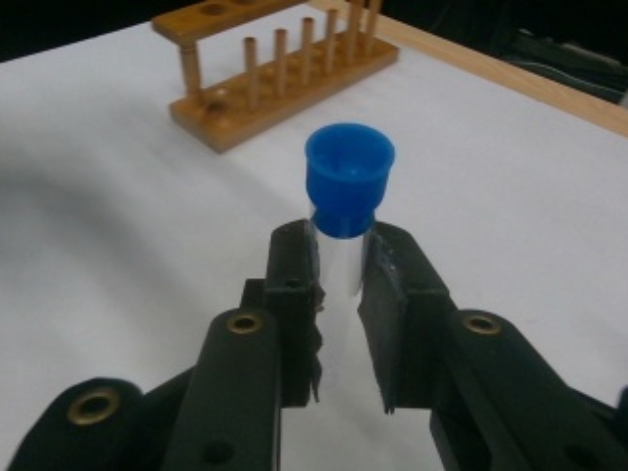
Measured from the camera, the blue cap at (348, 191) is 2.7 inches away.
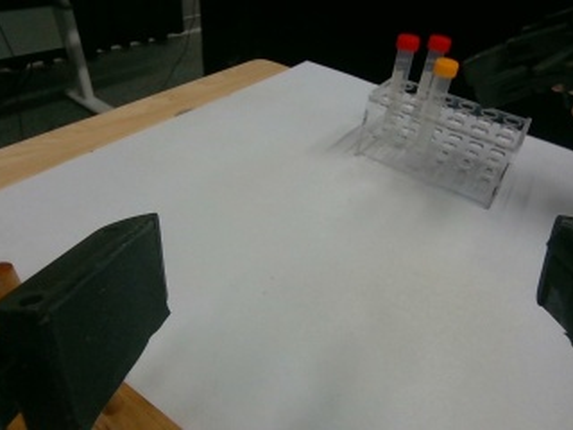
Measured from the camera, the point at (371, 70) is 43.5 inches away.
